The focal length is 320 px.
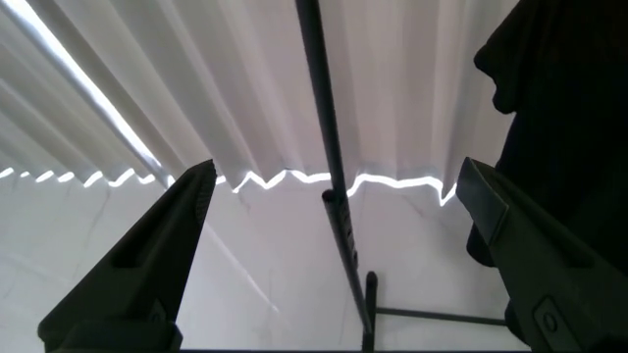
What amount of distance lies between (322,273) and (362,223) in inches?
10.23

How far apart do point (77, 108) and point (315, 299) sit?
123.6 cm

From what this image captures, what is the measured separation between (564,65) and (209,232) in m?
1.299

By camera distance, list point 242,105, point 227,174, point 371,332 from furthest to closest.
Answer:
1. point 227,174
2. point 242,105
3. point 371,332

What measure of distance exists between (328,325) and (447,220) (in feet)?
1.939

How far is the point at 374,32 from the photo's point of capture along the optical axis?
0.893 m

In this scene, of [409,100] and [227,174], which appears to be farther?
[227,174]

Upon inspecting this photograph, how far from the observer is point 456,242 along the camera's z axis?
1.154 meters

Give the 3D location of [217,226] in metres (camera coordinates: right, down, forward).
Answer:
(-0.408, 0.214, 1.396)

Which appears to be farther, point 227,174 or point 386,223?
point 227,174

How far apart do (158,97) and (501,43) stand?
114.0cm

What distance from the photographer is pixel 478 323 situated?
0.980m

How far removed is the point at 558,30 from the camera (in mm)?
365

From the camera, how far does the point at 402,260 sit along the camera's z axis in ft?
3.788

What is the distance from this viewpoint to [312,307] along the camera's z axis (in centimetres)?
110.7

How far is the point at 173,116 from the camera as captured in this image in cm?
126.6

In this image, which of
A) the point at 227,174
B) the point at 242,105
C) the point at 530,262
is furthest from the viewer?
the point at 227,174

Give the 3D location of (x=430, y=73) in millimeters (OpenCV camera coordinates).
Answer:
(364, -320, 964)

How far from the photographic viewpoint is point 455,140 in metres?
1.120

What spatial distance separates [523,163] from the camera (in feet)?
1.550

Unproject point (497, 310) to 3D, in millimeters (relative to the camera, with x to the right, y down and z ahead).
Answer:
(590, 417, 994)

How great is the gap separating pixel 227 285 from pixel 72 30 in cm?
101.3

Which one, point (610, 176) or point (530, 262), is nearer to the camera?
point (530, 262)
